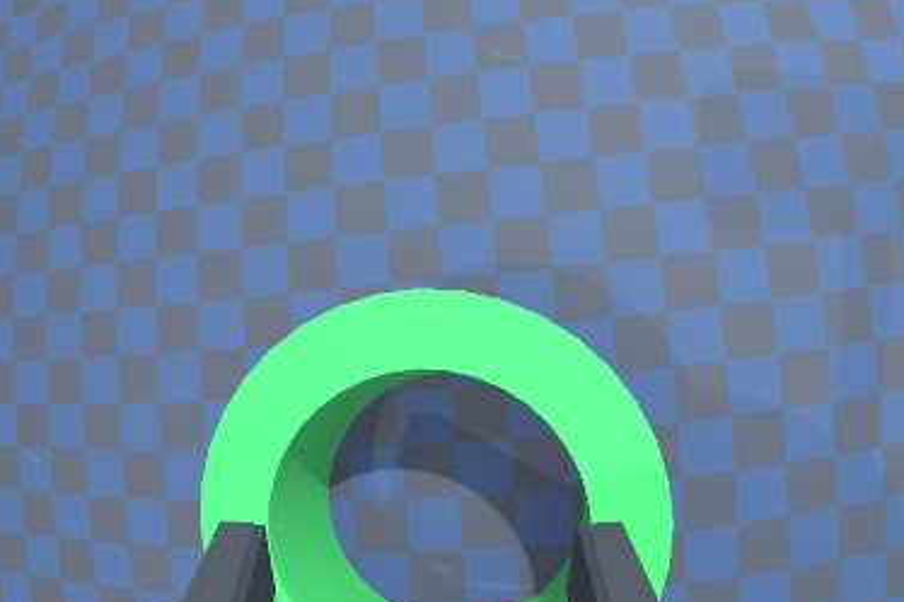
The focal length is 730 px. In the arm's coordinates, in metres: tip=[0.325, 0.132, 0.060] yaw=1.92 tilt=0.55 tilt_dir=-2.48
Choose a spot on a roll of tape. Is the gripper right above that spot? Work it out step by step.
Roll of tape: pixel (322, 595)
Going straight down, the gripper lands at: (462, 508)
Gap right in the picture: about -0.033 m
Gap up in the picture: about -0.021 m
Picture right, in the arm's axes = (cos(yaw), sin(yaw)) = (cos(1.92), sin(1.92)) = (-0.342, 0.940)
Picture up, in the arm's axes = (-sin(yaw), cos(yaw)) = (-0.940, -0.342)
Move = gap right * picture right + gap up * picture up = -0.033 * (-0.342, 0.940) + (-0.021) * (-0.940, -0.342) = (0.031, -0.024) m
New position = tip + move = (0.325, 0.132) + (0.031, -0.024) = (0.356, 0.108) m
Length of the move = sqrt(0.031^2 + (-0.024)^2) = 0.039 m
Lined up (within 0.02 m)? 0.039 >= 0.02, so no
